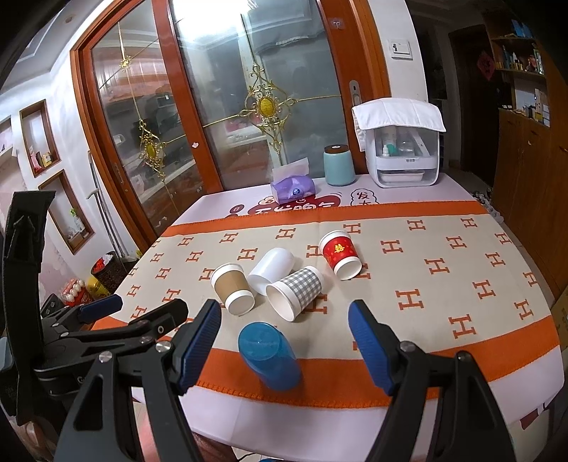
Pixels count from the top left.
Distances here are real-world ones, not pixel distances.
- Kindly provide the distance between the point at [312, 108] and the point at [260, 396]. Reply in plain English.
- About 34.7 inches.
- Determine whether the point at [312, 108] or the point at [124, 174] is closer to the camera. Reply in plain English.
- The point at [312, 108] is in front.
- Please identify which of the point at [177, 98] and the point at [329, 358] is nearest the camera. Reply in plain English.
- The point at [329, 358] is nearer.
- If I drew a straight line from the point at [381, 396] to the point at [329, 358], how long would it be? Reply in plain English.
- Straight line: 4.0 inches.
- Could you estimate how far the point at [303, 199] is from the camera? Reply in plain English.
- I'd estimate 28.1 inches.
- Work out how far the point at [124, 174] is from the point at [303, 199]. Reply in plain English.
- I'd say 45.3 inches.
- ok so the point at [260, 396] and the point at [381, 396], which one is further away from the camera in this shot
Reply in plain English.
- The point at [260, 396] is deeper.
